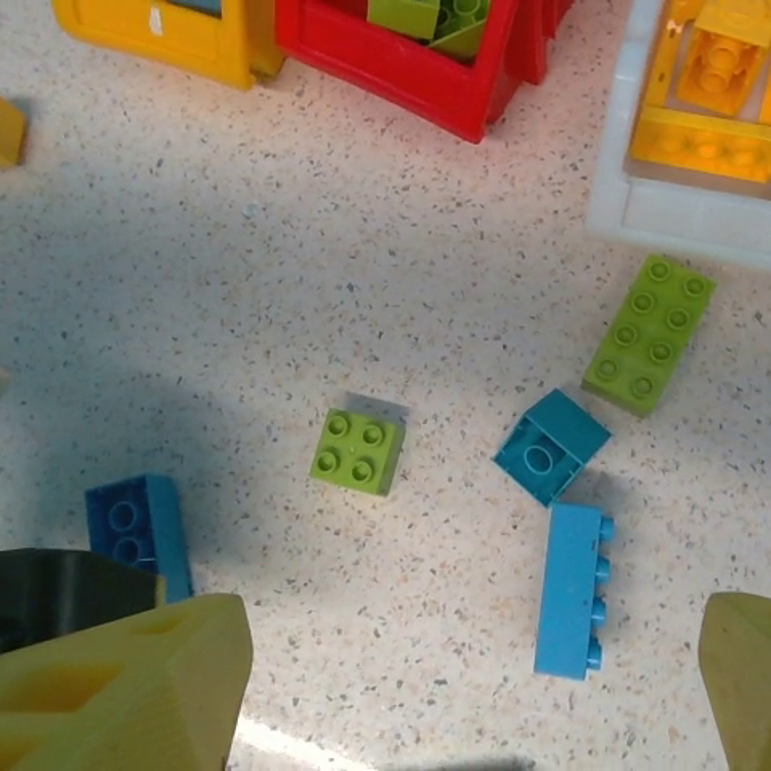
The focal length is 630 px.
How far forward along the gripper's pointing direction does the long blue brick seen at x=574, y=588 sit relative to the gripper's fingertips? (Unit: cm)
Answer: About 11.1 centimetres along the axis.
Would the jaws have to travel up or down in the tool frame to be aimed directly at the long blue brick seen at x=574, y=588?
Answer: For pointing at the long blue brick seen at x=574, y=588, the required vertical shift in the end effector's frame is down.
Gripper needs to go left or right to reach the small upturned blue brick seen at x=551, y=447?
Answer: Right, that's it.
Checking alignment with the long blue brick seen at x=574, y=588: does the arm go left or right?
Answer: Easy: right.
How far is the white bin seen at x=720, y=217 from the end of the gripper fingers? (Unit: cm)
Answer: 21.2 centimetres, roughly.
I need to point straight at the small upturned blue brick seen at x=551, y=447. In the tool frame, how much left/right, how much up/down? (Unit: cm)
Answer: It's 3.3 centimetres right and 6.1 centimetres down in the gripper's frame.
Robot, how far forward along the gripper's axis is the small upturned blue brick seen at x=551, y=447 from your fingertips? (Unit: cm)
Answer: About 15.2 centimetres, forward only.
